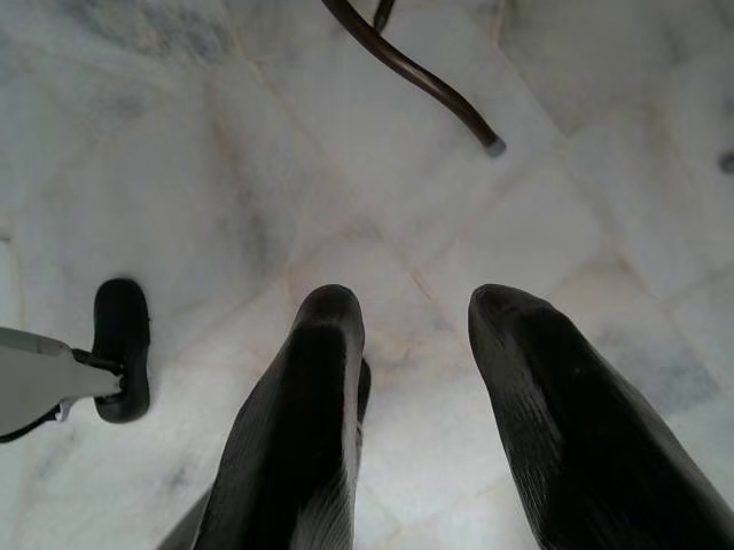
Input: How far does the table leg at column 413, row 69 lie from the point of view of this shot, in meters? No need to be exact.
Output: 0.54 meters.
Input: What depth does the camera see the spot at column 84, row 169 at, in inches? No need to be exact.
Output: 26 inches.
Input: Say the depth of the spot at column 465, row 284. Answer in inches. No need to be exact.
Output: 26 inches.
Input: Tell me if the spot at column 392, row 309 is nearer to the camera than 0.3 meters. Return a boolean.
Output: False
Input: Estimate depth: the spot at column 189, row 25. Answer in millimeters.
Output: 661 millimeters.
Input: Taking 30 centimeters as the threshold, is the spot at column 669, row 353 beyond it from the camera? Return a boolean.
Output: True
